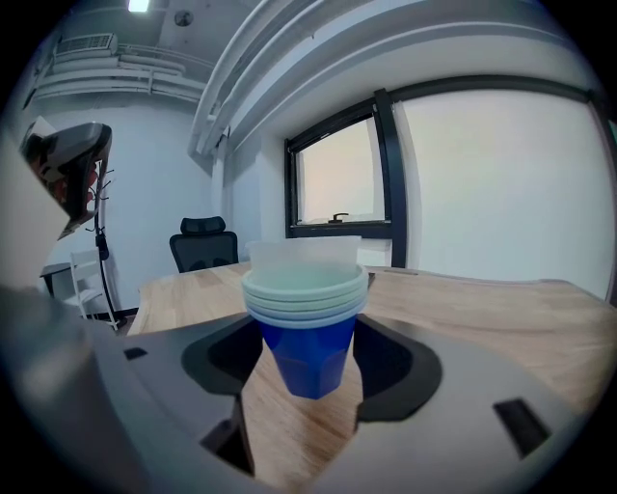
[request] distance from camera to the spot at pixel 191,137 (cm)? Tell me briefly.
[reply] Looks like 116.0 centimetres.
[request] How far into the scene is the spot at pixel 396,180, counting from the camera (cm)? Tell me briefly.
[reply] Roughly 67.4 centimetres from the viewpoint.
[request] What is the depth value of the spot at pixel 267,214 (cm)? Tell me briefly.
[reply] Maybe 116.9 centimetres.
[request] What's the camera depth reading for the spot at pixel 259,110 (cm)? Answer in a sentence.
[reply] I'd estimate 103.8 centimetres.
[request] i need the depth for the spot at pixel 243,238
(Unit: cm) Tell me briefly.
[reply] About 143.6 centimetres.
